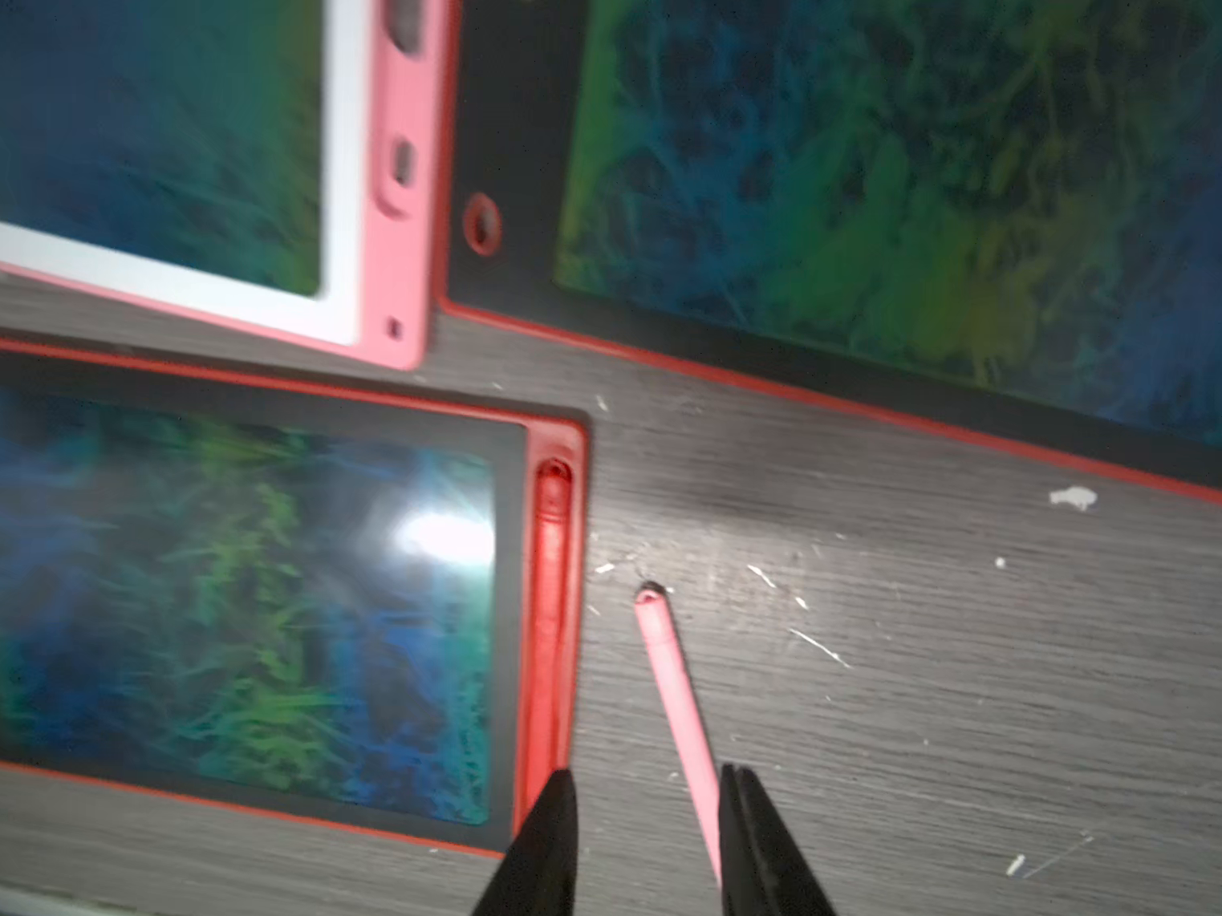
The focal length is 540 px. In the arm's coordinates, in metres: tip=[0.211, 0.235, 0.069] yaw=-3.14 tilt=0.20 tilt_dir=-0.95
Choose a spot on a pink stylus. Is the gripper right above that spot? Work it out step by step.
Pink stylus: pixel (653, 613)
Where the gripper would land: (699, 610)
Gap right in the picture ≈ -0.012 m
Gap up in the picture ≈ 0.001 m
Picture right, in the arm's axes = (cos(yaw), sin(yaw)) = (cos(-3.14), sin(-3.14)) = (-1.000, -0.002)
Picture up, in the arm's axes = (-sin(yaw), cos(yaw)) = (0.002, -1.000)
Move = gap right · picture right + gap up · picture up = -0.012 · (-1.000, -0.002) + 0.001 · (0.002, -1.000) = (0.012, -0.001) m
Target = tip + move = (0.211, 0.235) + (0.012, -0.001) = (0.223, 0.234) m
Length of the move = √(0.012² + (-0.001)²) = 0.012 m
Lined up (within 0.02 m)? 0.012 < 0.02, so yes
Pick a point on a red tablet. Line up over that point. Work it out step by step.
Red tablet: pixel (252, 586)
Where the gripper would land: (699, 610)
Gap right in the picture ≈ -0.131 m
Gap up in the picture ≈ 0.002 m
Picture right, in the arm's axes = (cos(yaw), sin(yaw)) = (cos(-3.14), sin(-3.14)) = (-1.000, -0.002)
Picture up, in the arm's axes = (-sin(yaw), cos(yaw)) = (0.002, -1.000)
Move = gap right · picture right + gap up · picture up = -0.131 · (-1.000, -0.002) + 0.002 · (0.002, -1.000) = (0.131, -0.002) m
Target = tip + move = (0.211, 0.235) + (0.131, -0.002) = (0.342, 0.233) m
Length of the move = √(0.131² + (-0.002)²) = 0.131 m
Lined up to begin with (within 0.02 m)? 0.131 ≥ 0.02, so no
